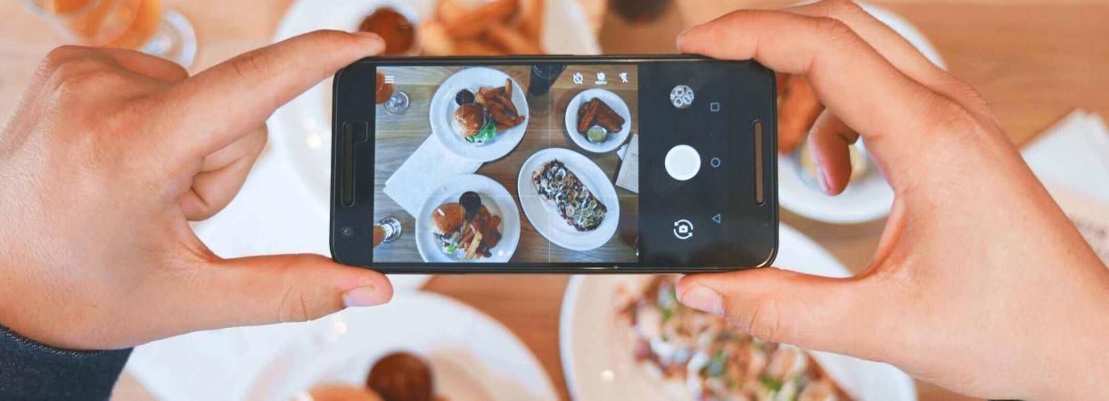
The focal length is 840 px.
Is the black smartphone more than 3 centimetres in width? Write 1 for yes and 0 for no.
1
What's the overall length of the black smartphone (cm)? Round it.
15 centimetres.
